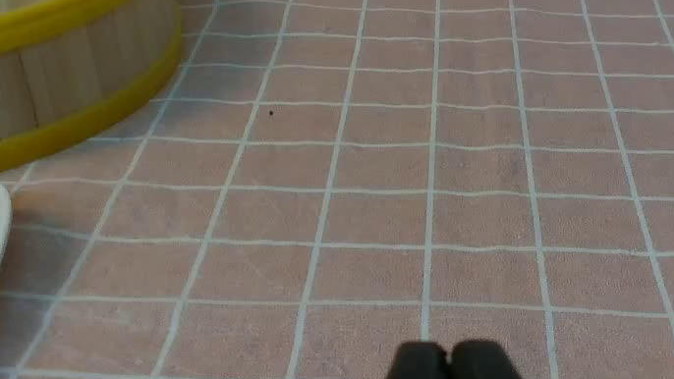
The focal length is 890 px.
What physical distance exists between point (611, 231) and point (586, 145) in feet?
0.225

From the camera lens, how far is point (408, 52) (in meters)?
0.524

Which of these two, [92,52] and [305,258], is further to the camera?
[92,52]

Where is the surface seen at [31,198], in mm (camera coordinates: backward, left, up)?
(-418, 137, -4)

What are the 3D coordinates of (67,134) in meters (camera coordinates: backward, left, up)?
(-0.451, 0.131, 0.027)

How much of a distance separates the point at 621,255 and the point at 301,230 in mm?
137

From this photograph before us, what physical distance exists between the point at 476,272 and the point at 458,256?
12mm

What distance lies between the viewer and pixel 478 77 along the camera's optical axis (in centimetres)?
49.6

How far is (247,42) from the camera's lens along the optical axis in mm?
539

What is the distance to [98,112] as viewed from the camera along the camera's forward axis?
46.0 centimetres

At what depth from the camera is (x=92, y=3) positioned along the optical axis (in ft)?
1.431

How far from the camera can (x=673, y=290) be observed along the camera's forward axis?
1.139 ft

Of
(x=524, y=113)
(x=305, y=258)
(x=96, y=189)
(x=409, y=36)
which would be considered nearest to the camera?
(x=305, y=258)

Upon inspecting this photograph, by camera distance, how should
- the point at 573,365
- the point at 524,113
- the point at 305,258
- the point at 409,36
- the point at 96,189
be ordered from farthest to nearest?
the point at 409,36 > the point at 524,113 > the point at 96,189 > the point at 305,258 > the point at 573,365

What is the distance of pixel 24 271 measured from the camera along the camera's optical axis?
37.7 cm

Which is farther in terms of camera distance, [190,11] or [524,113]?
[190,11]

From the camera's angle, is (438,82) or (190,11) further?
(190,11)

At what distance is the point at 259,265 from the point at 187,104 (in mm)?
143

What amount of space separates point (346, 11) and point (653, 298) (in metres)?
0.302

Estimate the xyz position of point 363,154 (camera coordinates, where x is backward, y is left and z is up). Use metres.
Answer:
(-0.437, -0.013, 0.017)

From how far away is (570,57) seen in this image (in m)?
0.512

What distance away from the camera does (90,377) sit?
328mm
